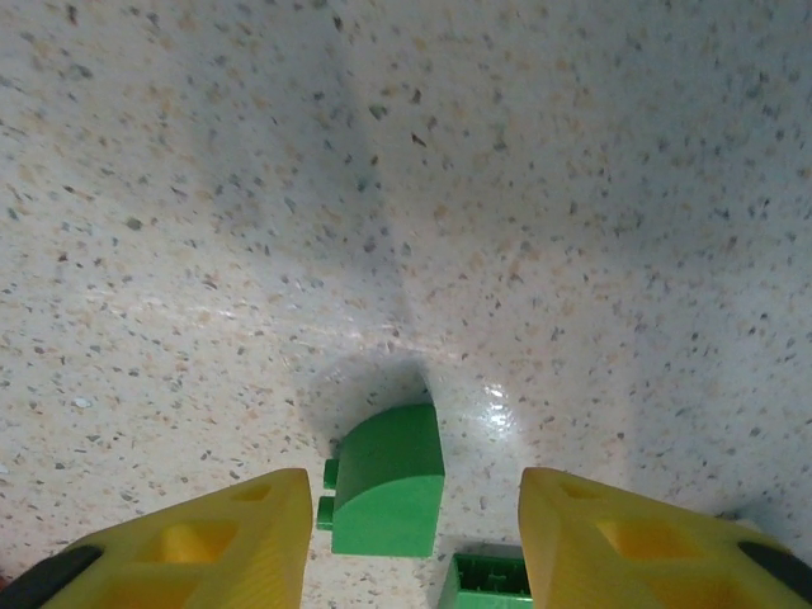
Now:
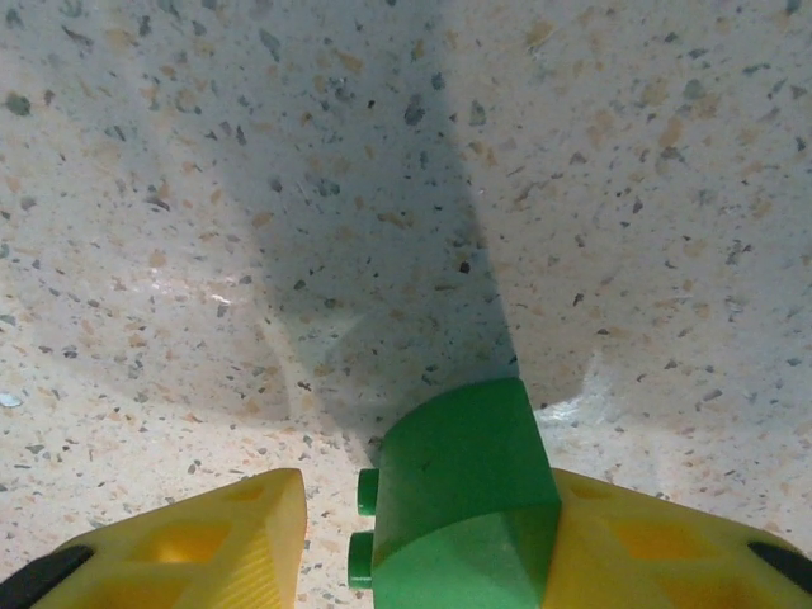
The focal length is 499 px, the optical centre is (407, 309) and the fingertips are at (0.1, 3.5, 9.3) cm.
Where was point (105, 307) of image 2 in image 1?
[164, 344]
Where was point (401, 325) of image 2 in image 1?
[355, 365]
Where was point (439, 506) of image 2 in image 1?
[376, 479]
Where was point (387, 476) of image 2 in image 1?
[344, 465]
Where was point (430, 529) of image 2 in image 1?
[370, 488]
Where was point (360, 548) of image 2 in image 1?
[325, 507]
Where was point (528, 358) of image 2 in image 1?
[435, 390]
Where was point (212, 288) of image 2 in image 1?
[236, 336]
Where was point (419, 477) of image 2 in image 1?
[363, 465]
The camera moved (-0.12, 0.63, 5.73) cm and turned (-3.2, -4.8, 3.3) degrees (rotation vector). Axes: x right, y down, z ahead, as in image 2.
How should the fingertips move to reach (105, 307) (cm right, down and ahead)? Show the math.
Same point in image 1: (164, 344)
Lens distortion: small
With the camera's turn undone = (164, 344) rotated by (3.2, 4.8, -3.3) degrees = (216, 328)
Disparity in x = 216 - 105 = 111 px
Pixels from centre = 216 - 407 = -191 px
Depth = (focal length · move right - pixels from centre · move ahead) / disparity = (499 · (-0.12) - (-191) · 5.73) / 111 = (-59.88 - (-1094.43)) / 111 = 1034.55 / 111 = 9.3 cm
Right of the camera = (x - centre x) · depth / focal length = (105 - 407) · 9.3 / 499 = -5.6 cm
Down from the camera = (y - centre y) · depth / focal length = (307 - 309) · 9.3 / 499 = 0.0 cm
From the fingertips = (right, down, depth) - fingertips = (-5.6, 0.0, 9.3) - (0.1, 3.5, 9.3) = (-5.7, -3.5, 0.0) cm
Between the fingers? no
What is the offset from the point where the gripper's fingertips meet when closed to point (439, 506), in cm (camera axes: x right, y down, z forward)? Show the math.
Same point in image 1: (376, 479)
Lens distortion: small
With the camera's turn undone = (376, 479) rotated by (3.2, 4.8, -3.3) degrees = (427, 449)
Disparity in y = 449 - 506 = -57 px
Pixels from centre = 449 - 309 = 140 px
Depth = (focal length · move down - pixels from centre · move ahead) / disparity = (499 · 0.63 - 140 · 5.73) / (-57) = (314.37 - 802.2) / (-57) = -487.83 / (-57) = 8.6 cm
Right of the camera = (x - centre x) · depth / focal length = (439 - 407) · 8.6 / 499 = 0.6 cm
Down from the camera = (y - centre y) · depth / focal length = (506 - 309) · 8.6 / 499 = 3.4 cm
From the fingertips = (right, down, depth) - fingertips = (0.6, 3.4, 8.6) - (0.1, 3.5, 9.3) = (0.5, -0.1, -0.7) cm
Between the fingers? yes
